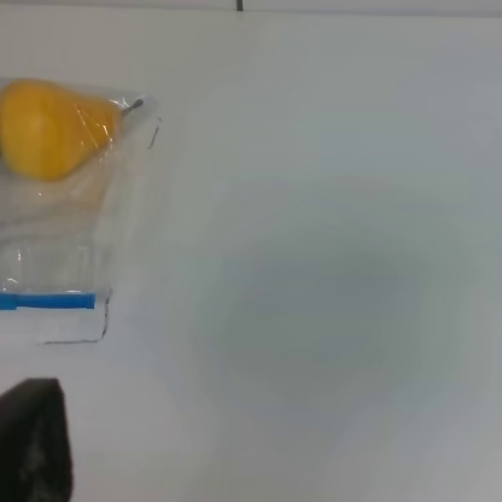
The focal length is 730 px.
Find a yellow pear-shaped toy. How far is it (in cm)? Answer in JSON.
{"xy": [51, 127], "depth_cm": 49.5}
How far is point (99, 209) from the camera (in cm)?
51.9
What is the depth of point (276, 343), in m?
0.45
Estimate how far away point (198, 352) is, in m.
0.44
